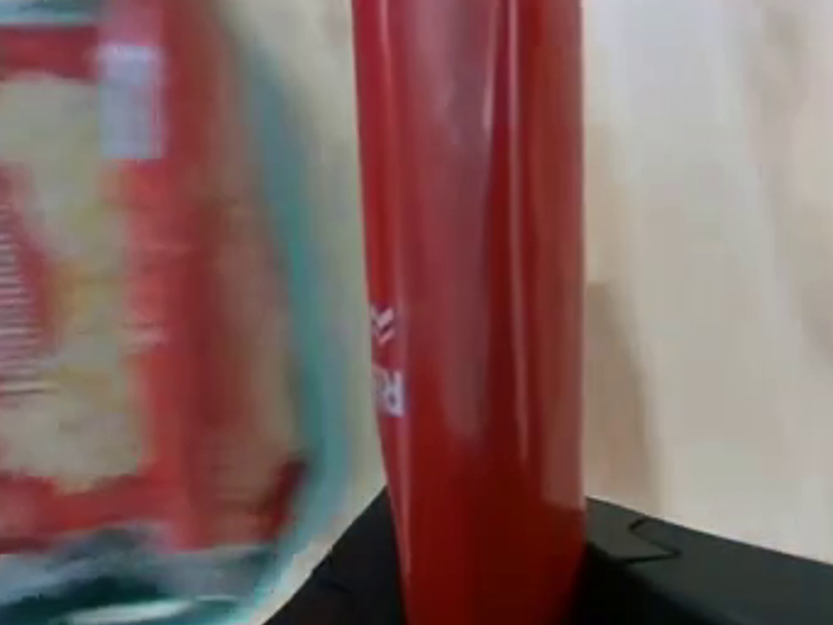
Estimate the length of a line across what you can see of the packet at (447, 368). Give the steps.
Actual size ≈ 1.6 cm
Edges: (374, 368), (579, 368)
Size in the image = 579 - 374 = 205 px
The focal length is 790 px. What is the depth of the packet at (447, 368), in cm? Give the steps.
Depth = focal length * actual size / size in the image = 790 * 1.6 / 205 = 6.2 cm
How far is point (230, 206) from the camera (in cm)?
22.0
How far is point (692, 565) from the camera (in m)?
0.063
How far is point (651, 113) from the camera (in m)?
0.242
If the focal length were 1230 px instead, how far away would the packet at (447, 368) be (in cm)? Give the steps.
Depth = focal length * actual size / size in the image = 1230 * 1.6 / 205 = 9.6 cm
